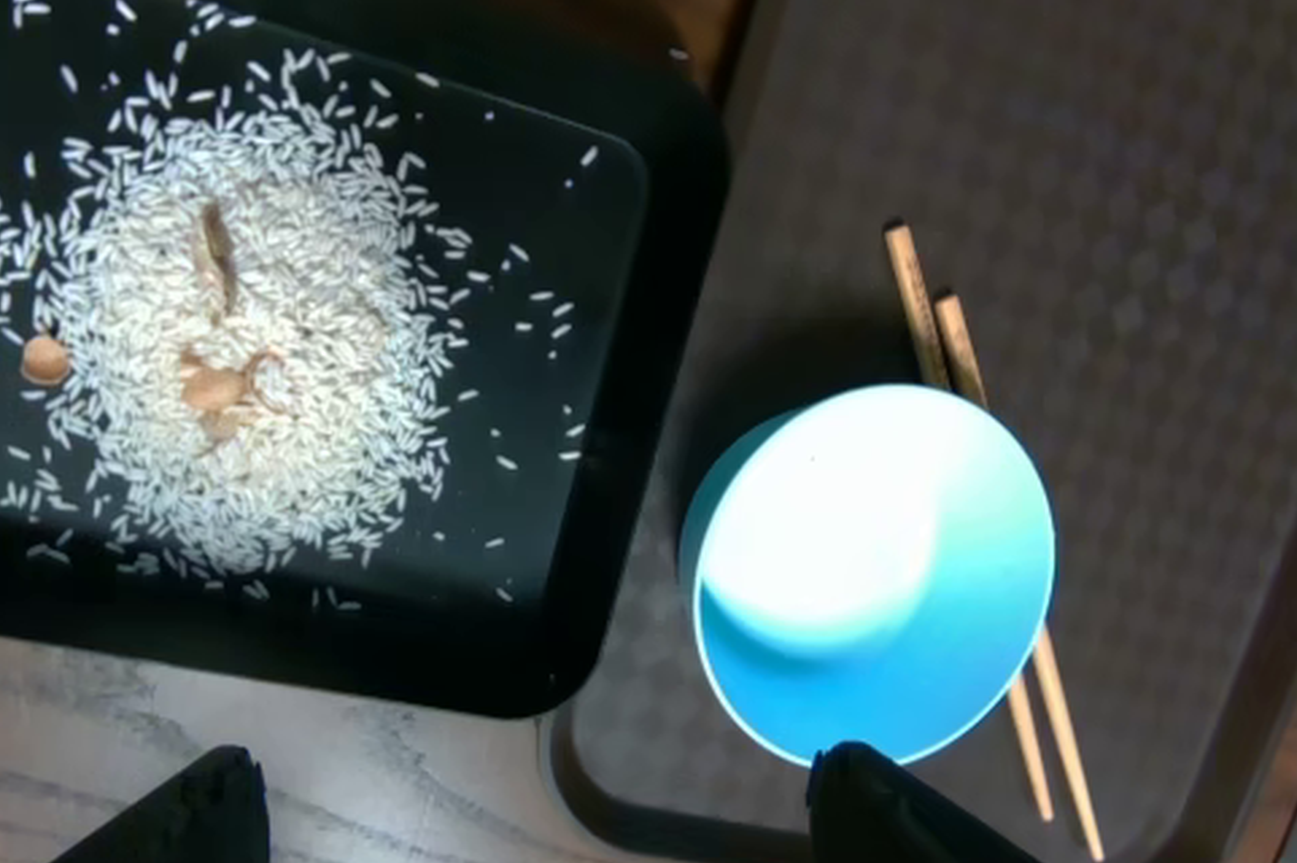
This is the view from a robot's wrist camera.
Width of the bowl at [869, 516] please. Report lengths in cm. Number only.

11.4

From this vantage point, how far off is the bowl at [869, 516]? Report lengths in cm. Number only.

30.5

